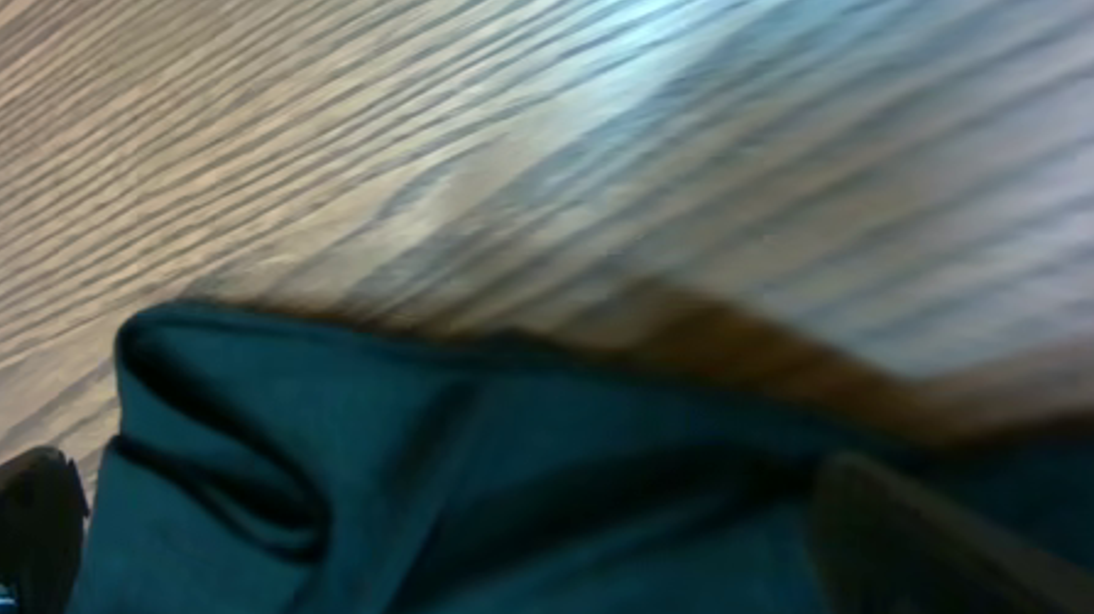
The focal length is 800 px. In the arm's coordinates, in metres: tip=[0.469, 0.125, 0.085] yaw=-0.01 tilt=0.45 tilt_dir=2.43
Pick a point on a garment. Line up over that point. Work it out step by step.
Garment: at (370, 488)
Spot straight below the gripper: (589, 300)
Gap right in the picture ≈ -0.054 m
Gap up in the picture ≈ -0.055 m
Picture right, in the arm's axes = (cos(yaw), sin(yaw)) = (cos(-0.01), sin(-0.01)) = (1.000, -0.010)
Picture up, in the arm's axes = (-sin(yaw), cos(yaw)) = (0.010, 1.000)
Move = gap right × picture right + gap up × picture up = -0.054 × (1.000, -0.010) + (-0.055) × (0.010, 1.000) = (-0.055, -0.054) m
New position = tip + move = (0.469, 0.125) + (-0.055, -0.054) = (0.414, 0.071) m
Length of the move = √((-0.055)² + (-0.054)²) = 0.077 m
Lined up to begin with (within 0.02 m)? 0.077 ≥ 0.02, so no
